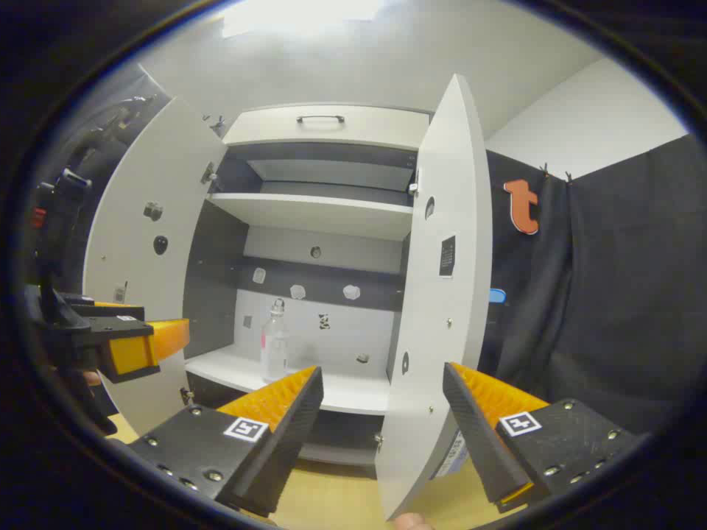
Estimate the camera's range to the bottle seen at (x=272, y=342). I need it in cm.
approx. 44.0 cm

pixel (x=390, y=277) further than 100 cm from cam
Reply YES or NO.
NO

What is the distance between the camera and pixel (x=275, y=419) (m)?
approx. 0.080 m

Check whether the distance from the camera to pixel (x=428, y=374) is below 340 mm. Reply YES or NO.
YES

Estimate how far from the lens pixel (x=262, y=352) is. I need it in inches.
approx. 17.6 in

